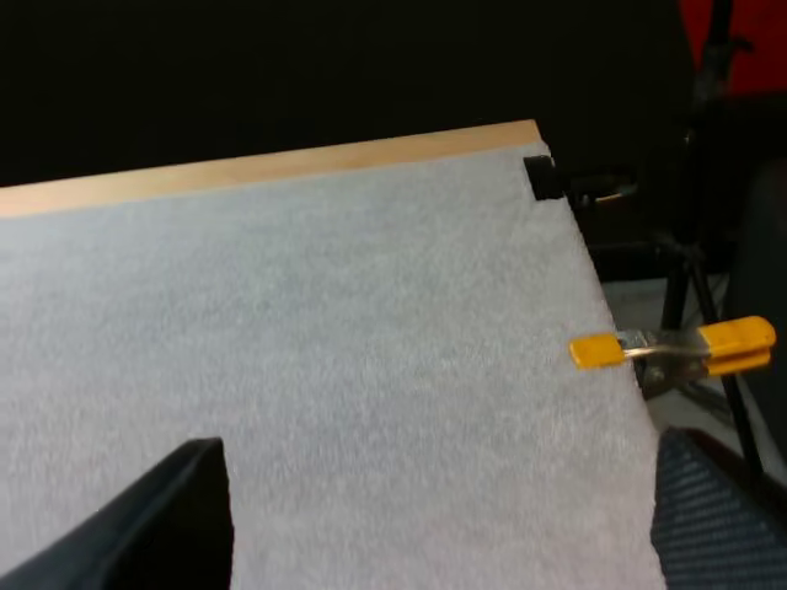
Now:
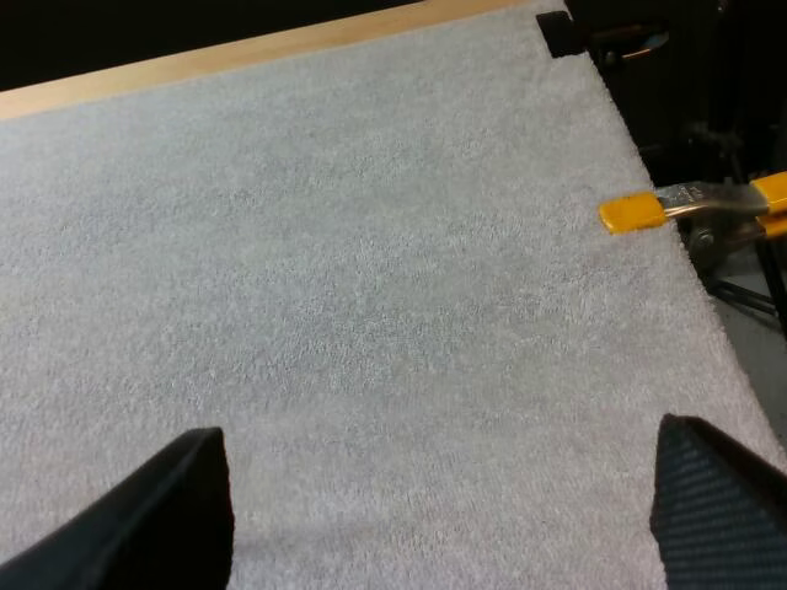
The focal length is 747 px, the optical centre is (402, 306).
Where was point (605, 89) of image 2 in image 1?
[579, 233]
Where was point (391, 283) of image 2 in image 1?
[392, 399]
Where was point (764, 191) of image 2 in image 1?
[707, 338]
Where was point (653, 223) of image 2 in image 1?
[613, 361]
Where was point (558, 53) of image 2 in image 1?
[541, 196]
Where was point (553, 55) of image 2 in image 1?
[537, 198]
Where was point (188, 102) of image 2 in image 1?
[217, 212]
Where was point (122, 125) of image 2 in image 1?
[156, 229]
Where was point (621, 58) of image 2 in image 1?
[595, 201]
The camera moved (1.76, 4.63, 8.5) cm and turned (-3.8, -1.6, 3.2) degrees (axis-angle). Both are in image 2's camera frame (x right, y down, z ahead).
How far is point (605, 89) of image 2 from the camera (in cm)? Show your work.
Same point in image 1: (579, 233)
Lens distortion: small
Without the rotation = (579, 233) rotated by (3.8, 1.6, -3.2) degrees = (597, 171)
Parallax in y = 171 - 89 = 82 px
Pixels from centre = 171 - 306 = -135 px
Depth = (focal length * move down - pixels from centre * move ahead) / parallax = (747 * 4.63 - (-135) * 8.5) / 82 = (3458.61 - (-1147.5)) / 82 = 4606.11 / 82 = 56.2 cm
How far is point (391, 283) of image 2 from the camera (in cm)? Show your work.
Same point in image 1: (392, 399)
Lens distortion: small
Without the rotation = (392, 399) rotated by (3.8, 1.6, -3.2) degrees = (417, 349)
Parallax in y = 349 - 283 = 66 px
Pixels from centre = 349 - 306 = 43 px
Depth = (focal length * move down - pixels from centre * move ahead) / parallax = (747 * 4.63 - 43 * 8.5) / 66 = (3458.61 - 365.5) / 66 = 3093.11 / 66 = 46.9 cm
